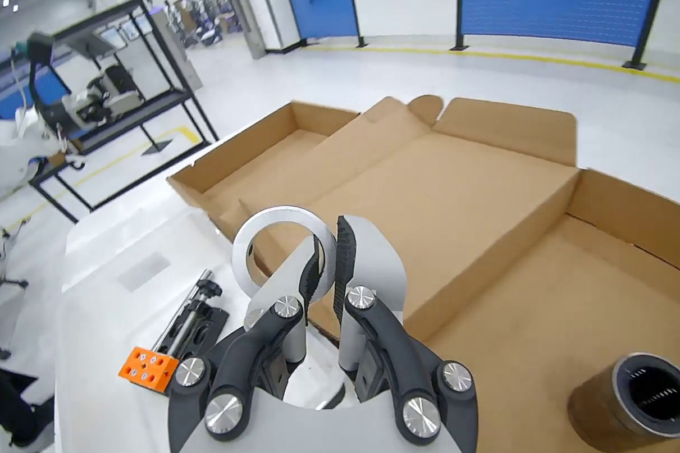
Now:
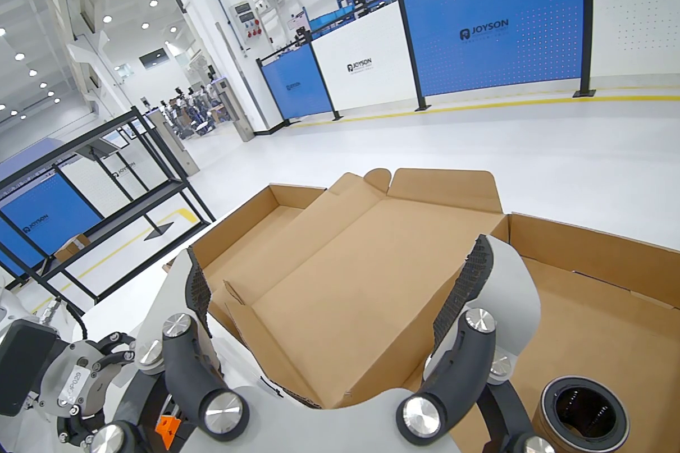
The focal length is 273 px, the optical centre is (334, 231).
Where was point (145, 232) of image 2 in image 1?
[142, 147]
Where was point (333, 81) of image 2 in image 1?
out of view
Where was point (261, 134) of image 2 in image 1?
[273, 52]
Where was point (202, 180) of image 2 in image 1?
[206, 97]
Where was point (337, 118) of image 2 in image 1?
[361, 45]
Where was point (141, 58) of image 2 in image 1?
out of view
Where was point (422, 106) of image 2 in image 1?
[459, 46]
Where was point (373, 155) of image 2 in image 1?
[395, 94]
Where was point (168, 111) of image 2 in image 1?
[171, 14]
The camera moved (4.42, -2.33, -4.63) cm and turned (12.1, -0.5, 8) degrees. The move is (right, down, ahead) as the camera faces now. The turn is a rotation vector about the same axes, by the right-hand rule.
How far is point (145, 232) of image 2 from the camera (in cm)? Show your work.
Same point in image 1: (142, 147)
Lens distortion: small
With the camera's turn undone = (142, 147) rotated by (-12.1, 0.5, -8) degrees = (146, 233)
Disparity in x = 146 - 145 = 1 px, too small to triangulate
Estimated depth ≈ 321.4 cm
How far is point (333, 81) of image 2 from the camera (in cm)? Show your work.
Same point in image 1: out of view, so can't triangulate
Estimated depth ≈ 343.0 cm
